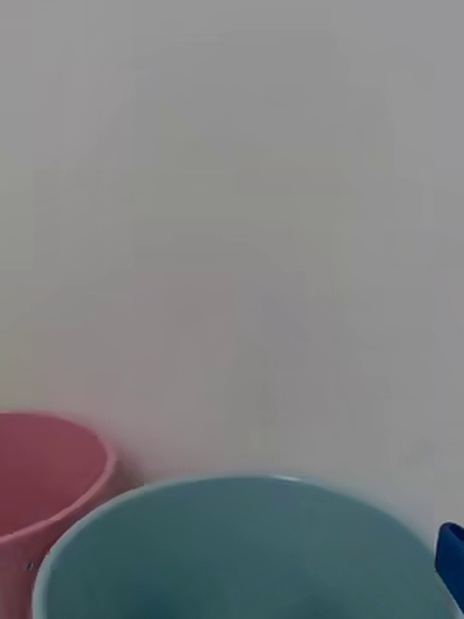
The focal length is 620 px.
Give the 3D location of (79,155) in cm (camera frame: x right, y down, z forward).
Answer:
(-9.0, -8.9, 36.7)

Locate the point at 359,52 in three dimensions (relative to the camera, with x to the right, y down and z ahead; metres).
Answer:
(0.055, -0.110, 0.280)

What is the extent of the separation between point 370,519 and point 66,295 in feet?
0.754

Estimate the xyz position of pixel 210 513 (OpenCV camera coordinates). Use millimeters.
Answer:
(-11, 106, 312)

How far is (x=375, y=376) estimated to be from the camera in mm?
304

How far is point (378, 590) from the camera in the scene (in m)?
0.280

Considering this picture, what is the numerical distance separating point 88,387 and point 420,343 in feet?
0.712

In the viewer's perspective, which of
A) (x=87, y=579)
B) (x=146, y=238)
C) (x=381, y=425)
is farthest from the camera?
(x=146, y=238)

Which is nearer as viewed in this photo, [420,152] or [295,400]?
[420,152]

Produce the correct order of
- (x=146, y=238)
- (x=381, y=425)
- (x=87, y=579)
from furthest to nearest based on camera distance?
(x=146, y=238) > (x=381, y=425) > (x=87, y=579)

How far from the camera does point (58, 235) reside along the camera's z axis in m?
0.388

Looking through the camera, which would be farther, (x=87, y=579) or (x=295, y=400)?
(x=295, y=400)

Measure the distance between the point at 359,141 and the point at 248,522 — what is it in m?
0.194

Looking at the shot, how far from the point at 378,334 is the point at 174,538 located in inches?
5.68

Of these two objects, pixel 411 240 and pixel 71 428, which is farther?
pixel 71 428

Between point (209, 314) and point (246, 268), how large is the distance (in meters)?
0.036

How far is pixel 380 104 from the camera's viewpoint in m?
0.280

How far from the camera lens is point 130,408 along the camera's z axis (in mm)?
387

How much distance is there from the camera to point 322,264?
1.005 ft

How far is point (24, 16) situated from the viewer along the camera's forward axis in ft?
1.202

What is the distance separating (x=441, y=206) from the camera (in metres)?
0.275

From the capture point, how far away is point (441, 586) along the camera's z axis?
0.784 feet

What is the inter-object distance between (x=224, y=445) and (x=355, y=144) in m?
0.178
